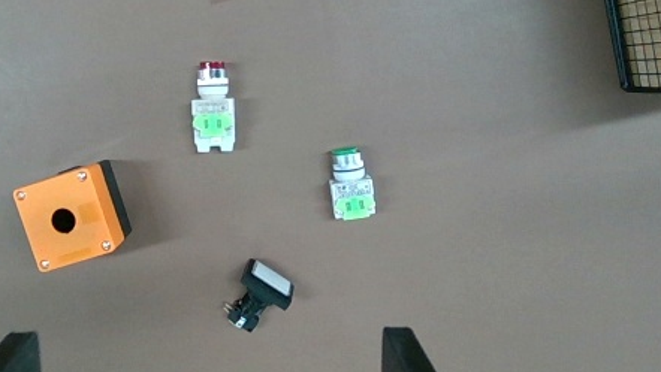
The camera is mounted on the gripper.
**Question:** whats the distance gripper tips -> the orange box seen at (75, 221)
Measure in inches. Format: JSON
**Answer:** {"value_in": 14.5}

